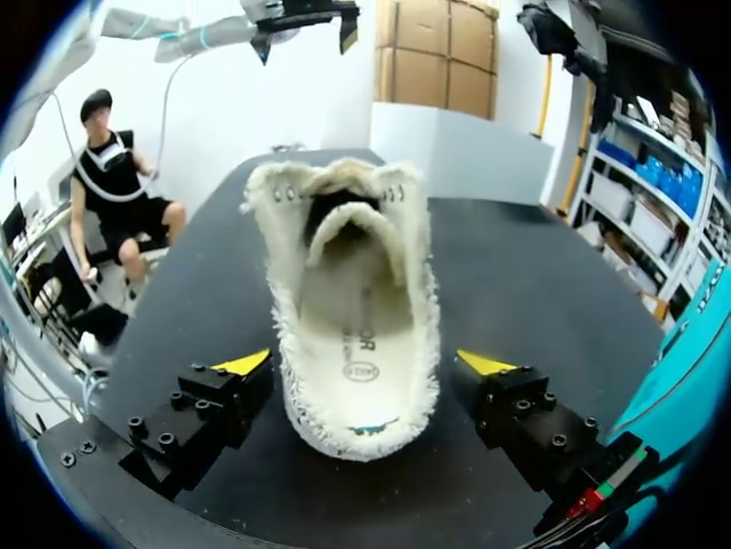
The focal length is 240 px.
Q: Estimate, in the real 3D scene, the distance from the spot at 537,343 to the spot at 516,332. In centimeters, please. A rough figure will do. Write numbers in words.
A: Two centimetres
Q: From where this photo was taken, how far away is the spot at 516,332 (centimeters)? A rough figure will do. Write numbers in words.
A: Sixteen centimetres
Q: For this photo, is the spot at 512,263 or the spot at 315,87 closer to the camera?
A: The spot at 512,263
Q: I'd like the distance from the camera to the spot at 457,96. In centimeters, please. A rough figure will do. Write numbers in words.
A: One hundred thirteen centimetres
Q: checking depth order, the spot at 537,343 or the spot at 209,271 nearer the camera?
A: The spot at 537,343
